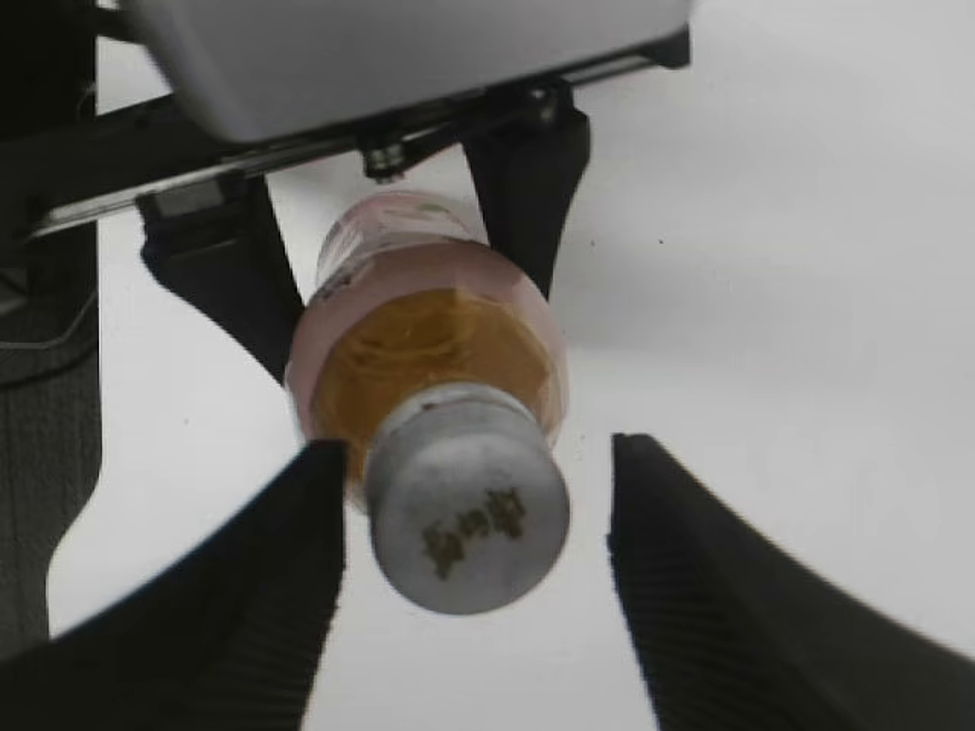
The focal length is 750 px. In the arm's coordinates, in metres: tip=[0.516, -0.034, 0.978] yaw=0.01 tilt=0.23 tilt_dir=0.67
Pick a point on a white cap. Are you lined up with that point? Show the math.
White cap: pixel (465, 509)
Where the gripper would land: (484, 494)
Error right in the image ≈ -0.006 m
Error up in the image ≈ 0.007 m (measured in the arm's xy plane; from this camera angle, the point appears below the landing spot)
Image right, in the arm's axes = (cos(yaw), sin(yaw)) = (cos(0.01), sin(0.01)) = (1.000, 0.010)
Image up, in the arm's axes = (-sin(yaw), cos(yaw)) = (-0.010, 1.000)
Move = error right × image right + error up × image up = -0.006 × (1.000, 0.010) + 0.007 × (-0.010, 1.000) = (-0.006, 0.007) m
Goal = tip + move = (0.516, -0.034) + (-0.006, 0.007) = (0.510, -0.027) m
Distance to move = √((-0.006)² + 0.007²) = 0.009 m
Lined up (within 0.02 m)? 0.009 < 0.02, so yes
